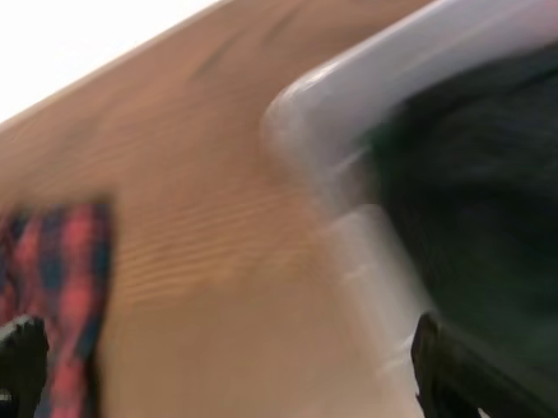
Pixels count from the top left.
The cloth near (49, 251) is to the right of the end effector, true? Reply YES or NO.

NO

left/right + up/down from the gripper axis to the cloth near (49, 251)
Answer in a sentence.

In the gripper's own frame, pointing the fingers straight at the cloth near (49, 251) calls for a shift of 19.4cm left and 19.5cm down.

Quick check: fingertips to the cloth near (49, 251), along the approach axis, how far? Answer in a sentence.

The along-axis distance from the fingertips to the cloth near (49, 251) works out to 31.6cm.

